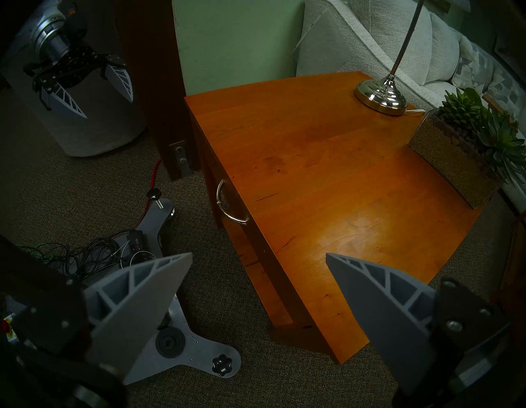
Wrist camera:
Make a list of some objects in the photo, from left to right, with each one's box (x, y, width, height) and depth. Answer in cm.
- white sofa: [295, 0, 231, 212], 68.6 cm
- silver table lamp: [355, 0, 69, 116], 46.2 cm

